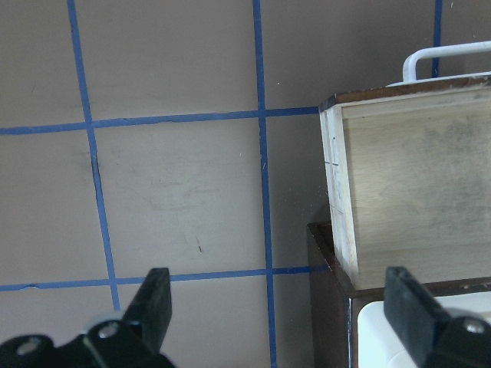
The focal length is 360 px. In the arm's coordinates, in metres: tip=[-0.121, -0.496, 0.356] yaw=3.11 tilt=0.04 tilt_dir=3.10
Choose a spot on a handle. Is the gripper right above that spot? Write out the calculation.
Handle: pixel (474, 47)
Spot straight below the gripper: (256, 158)
Offset right in the image ≈ 0.212 m
Offset up in the image ≈ 0.124 m
Image right, in the arm's axes = (cos(yaw), sin(yaw)) = (cos(3.11), sin(3.11)) = (-1.000, 0.032)
Image up, in the arm's axes = (-sin(yaw), cos(yaw)) = (-0.032, -1.000)
Move = offset right · image right + offset up · image up = 0.212 · (-1.000, 0.032) + 0.124 · (-0.032, -1.000) = (-0.216, -0.117) m
Target = tip + move = (-0.121, -0.496) + (-0.216, -0.117) = (-0.337, -0.613) m
Distance to move = √((-0.216)² + (-0.117)²) = 0.246 m
Lined up (within 0.02 m)? 0.246 ≥ 0.02, so no
